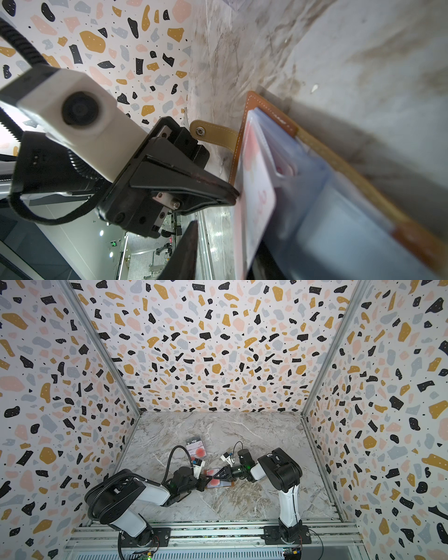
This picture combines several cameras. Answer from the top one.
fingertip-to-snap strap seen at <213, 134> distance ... 81 mm
